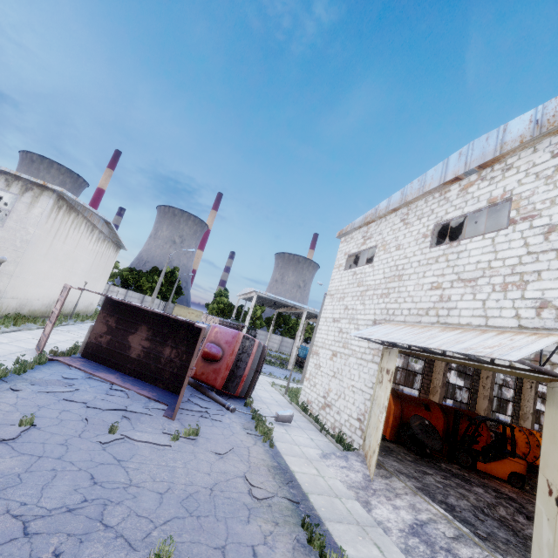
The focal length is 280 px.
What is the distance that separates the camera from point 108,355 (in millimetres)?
12594

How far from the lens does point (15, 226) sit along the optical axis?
15680mm

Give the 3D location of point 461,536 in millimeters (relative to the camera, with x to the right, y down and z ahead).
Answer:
(4281, 6038, 6539)

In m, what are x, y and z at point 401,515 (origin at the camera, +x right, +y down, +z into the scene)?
(3.11, 6.01, 7.08)

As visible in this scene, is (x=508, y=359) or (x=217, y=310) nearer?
(x=508, y=359)

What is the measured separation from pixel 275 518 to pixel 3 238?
19.4 m

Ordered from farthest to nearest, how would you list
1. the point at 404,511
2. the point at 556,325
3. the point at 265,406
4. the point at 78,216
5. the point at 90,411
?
the point at 78,216 → the point at 265,406 → the point at 90,411 → the point at 404,511 → the point at 556,325

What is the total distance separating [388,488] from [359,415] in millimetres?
3251

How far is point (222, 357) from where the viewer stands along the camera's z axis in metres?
13.2

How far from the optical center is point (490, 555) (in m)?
6.05

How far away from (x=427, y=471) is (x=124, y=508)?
1029cm

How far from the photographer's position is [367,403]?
11.2 metres

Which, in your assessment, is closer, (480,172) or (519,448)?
(480,172)

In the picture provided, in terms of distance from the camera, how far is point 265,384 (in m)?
20.5

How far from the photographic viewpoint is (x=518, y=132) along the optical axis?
8539 millimetres

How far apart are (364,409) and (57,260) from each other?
849 inches

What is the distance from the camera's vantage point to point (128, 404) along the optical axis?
931 centimetres

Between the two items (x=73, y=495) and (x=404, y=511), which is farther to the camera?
(x=404, y=511)

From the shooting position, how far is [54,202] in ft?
55.3

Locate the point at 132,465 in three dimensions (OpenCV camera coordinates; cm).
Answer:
(-324, 410, 614)

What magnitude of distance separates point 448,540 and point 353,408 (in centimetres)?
561

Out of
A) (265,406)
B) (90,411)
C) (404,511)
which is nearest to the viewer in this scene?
(404,511)

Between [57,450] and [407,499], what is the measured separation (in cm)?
885
